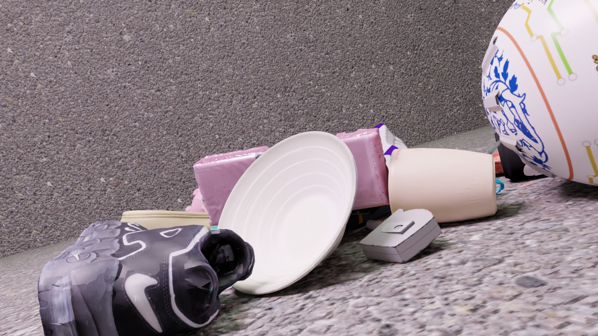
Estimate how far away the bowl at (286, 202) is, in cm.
43.5
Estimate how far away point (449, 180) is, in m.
0.436
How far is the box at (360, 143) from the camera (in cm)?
54.5
